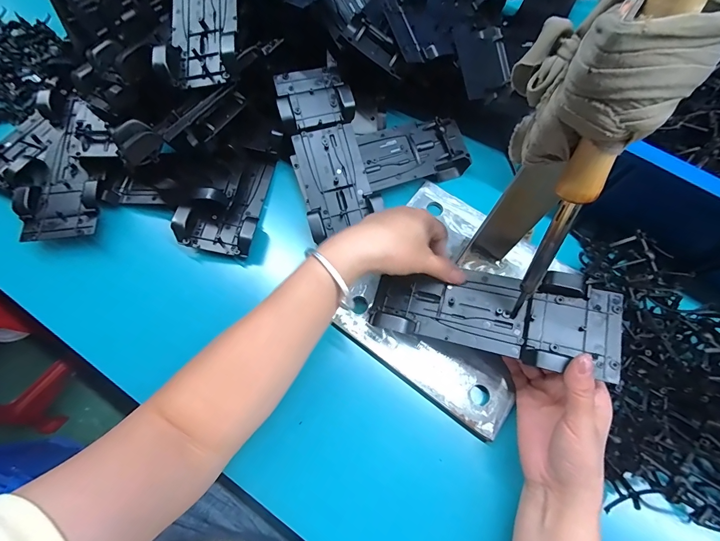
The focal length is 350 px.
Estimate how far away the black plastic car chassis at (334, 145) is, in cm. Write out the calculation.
Endpoints: (305, 71), (349, 226)
True size ≈ 17.1 cm
Size in the image = √((349 − 305)² + (226 − 71)²) = 161 px
Distance = focal length × true size / size in the image = 350 × 17.1 / 161 = 37.2 cm
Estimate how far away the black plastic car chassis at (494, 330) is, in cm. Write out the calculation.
Endpoints: (379, 279), (622, 339)
True size ≈ 20.6 cm
Size in the image = √((622 − 379)² + (339 − 279)²) = 250 px
Distance = focal length × true size / size in the image = 350 × 20.6 / 250 = 28.8 cm
